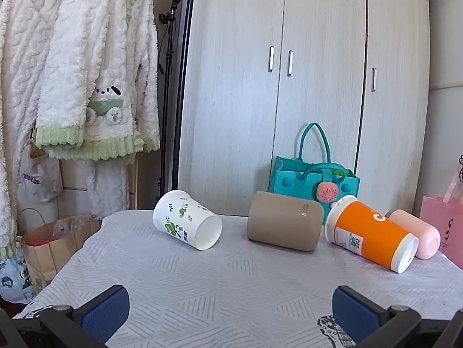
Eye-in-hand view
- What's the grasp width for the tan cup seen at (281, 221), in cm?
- 7.3 centimeters
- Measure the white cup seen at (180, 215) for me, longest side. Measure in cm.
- 10.0 centimeters
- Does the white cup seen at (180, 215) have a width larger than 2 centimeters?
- yes
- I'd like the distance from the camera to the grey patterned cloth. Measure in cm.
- 31.0 centimeters
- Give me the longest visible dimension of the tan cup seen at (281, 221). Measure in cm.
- 10.6 centimeters
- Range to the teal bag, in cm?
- 97.7 centimeters
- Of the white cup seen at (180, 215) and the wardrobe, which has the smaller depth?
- the white cup
